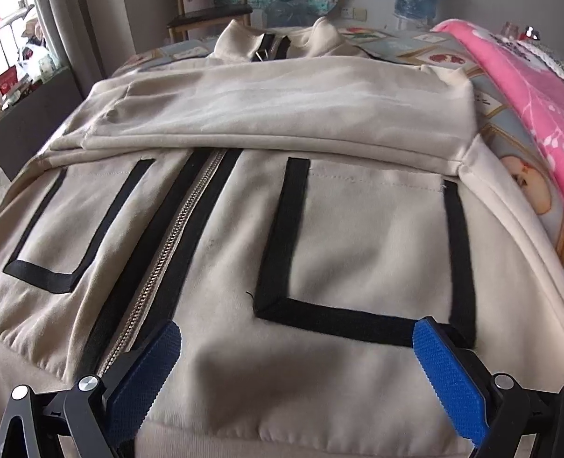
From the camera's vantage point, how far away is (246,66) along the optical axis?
0.29m

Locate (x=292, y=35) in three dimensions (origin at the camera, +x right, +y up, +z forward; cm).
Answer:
(1.1, 28.0, 35.0)

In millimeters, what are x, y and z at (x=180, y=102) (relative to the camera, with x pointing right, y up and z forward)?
(-105, 130, 264)

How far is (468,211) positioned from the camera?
0.546ft

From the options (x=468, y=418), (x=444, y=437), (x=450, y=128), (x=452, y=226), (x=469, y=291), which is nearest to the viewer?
(x=468, y=418)

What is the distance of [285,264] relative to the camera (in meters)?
0.15

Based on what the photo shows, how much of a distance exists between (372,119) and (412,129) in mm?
31

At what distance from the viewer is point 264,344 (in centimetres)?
12.2

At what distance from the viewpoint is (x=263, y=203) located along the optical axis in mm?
176

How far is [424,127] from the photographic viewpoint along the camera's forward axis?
0.629ft

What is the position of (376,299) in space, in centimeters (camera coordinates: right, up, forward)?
(4.7, -3.4, 13.5)

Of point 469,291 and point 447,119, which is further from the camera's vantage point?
point 447,119

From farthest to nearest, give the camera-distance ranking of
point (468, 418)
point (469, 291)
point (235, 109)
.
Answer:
point (235, 109) > point (469, 291) > point (468, 418)

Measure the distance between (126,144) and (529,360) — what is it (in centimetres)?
32.6

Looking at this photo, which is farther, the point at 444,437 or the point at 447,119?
the point at 447,119

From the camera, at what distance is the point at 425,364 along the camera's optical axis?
0.308ft

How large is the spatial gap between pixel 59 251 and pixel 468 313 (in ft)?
0.87

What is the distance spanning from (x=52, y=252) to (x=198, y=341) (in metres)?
0.14

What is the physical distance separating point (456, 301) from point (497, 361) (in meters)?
0.04

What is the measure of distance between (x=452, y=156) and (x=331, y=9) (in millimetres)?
1824

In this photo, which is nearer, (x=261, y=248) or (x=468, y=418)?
(x=468, y=418)

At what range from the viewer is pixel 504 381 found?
5.6 cm

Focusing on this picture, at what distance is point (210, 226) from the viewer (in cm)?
16.7
